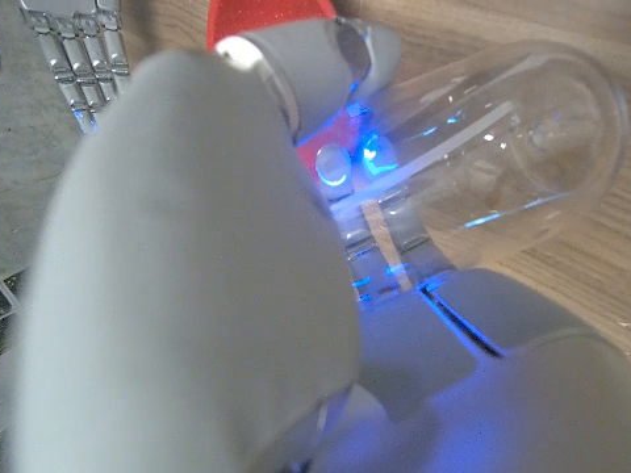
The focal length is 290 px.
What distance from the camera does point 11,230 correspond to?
2.556 feet

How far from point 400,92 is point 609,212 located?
0.494 feet

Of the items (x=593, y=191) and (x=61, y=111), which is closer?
(x=593, y=191)

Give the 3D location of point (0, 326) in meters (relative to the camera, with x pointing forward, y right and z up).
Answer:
(0.707, -0.711, -0.189)

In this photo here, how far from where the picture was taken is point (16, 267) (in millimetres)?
816

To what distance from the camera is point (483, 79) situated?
0.18 meters

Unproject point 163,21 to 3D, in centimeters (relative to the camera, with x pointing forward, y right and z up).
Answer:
(39.4, -19.2, 25.2)

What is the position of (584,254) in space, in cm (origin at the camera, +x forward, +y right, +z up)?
(18.5, 17.8, -1.1)

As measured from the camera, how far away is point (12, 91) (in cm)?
68.5

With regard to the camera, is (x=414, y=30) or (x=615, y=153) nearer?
(x=615, y=153)

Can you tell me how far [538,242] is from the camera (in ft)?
0.66

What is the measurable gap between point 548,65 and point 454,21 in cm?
6.1

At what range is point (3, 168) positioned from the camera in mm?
724

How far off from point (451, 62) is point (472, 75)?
0.056 feet

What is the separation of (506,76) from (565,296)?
0.482ft

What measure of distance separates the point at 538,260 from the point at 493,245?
31 millimetres

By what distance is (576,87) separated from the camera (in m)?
0.15

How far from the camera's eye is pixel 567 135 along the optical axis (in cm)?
15.9

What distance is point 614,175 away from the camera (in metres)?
0.16

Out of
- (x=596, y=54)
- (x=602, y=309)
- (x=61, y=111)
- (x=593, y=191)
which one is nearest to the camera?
(x=596, y=54)

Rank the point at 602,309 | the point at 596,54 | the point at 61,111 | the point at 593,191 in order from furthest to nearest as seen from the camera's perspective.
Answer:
1. the point at 61,111
2. the point at 602,309
3. the point at 593,191
4. the point at 596,54

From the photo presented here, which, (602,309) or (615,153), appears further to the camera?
(602,309)
